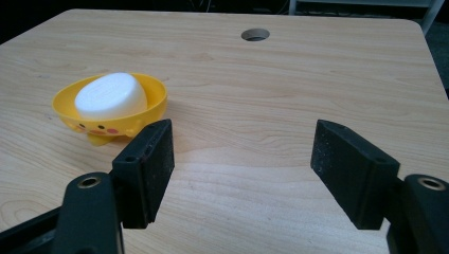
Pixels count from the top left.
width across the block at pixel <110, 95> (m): 0.07
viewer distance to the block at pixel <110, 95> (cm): 22
